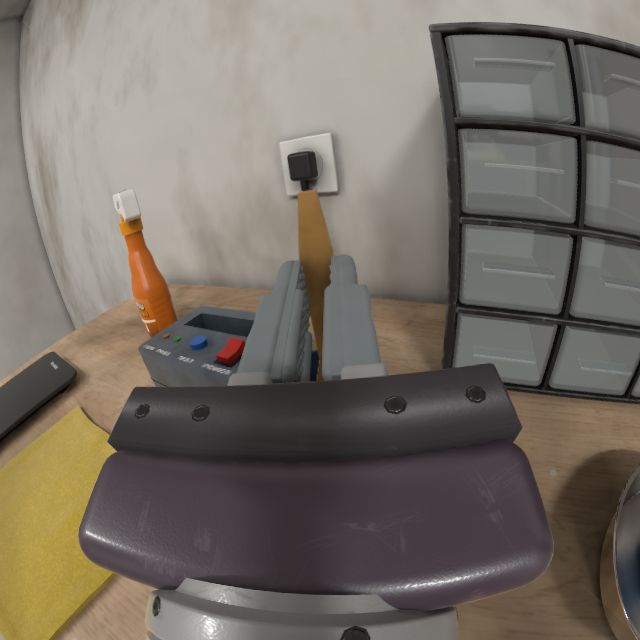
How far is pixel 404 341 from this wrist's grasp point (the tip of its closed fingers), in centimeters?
21.6

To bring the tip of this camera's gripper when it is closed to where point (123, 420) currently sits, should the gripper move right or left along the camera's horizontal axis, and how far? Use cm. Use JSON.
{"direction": "left", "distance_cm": 5.0}

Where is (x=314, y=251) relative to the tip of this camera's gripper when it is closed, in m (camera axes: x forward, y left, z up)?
(-0.010, 0.003, 0.013)

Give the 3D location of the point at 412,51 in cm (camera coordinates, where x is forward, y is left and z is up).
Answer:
(26.3, -11.2, 32.6)

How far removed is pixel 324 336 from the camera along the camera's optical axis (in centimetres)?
9.9

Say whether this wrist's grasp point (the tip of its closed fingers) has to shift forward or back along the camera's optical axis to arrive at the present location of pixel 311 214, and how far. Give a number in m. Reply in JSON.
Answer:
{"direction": "back", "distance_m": 0.018}

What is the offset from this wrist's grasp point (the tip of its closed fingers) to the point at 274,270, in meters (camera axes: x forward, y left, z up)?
(0.368, 0.078, 0.066)

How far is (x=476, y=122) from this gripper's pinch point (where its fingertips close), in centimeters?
15.6

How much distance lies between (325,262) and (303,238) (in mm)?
16

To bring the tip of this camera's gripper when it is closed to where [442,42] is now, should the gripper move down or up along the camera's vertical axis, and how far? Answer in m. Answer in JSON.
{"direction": "up", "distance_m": 0.172}

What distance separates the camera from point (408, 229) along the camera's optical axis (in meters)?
0.386

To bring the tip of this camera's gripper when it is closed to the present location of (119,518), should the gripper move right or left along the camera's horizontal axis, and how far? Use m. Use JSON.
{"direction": "left", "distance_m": 0.040}

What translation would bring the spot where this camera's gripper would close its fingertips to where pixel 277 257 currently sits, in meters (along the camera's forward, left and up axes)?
(0.352, 0.071, 0.085)

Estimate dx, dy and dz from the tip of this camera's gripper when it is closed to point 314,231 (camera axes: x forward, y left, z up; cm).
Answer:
(-1.5, 0.3, 2.2)

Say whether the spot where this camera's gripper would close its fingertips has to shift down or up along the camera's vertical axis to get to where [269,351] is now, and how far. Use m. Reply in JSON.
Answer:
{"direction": "down", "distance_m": 0.028}

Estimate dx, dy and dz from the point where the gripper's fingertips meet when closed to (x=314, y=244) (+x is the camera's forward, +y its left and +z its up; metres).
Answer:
(-0.012, 0.003, 0.016)

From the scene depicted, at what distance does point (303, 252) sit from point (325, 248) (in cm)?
1.1

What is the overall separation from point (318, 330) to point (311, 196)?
6.9 centimetres

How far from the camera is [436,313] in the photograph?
0.388 m

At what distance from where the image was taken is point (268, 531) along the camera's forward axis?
1.65 inches
